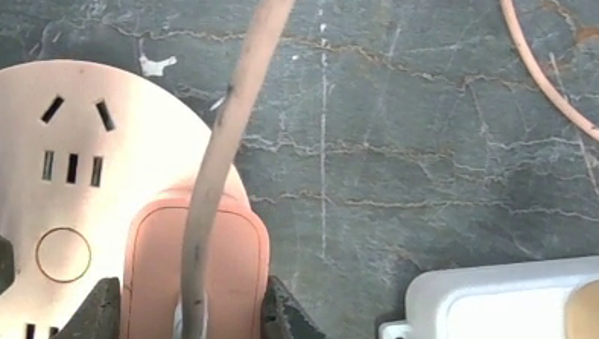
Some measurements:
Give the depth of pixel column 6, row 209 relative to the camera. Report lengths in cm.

about 15.9cm

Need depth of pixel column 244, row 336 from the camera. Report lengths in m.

about 0.125m

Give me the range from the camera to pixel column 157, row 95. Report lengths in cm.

about 16.6cm

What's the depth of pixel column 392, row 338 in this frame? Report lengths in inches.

about 8.1in

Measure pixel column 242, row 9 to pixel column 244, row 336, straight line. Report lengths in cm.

about 11.1cm

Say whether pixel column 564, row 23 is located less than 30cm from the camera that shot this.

yes

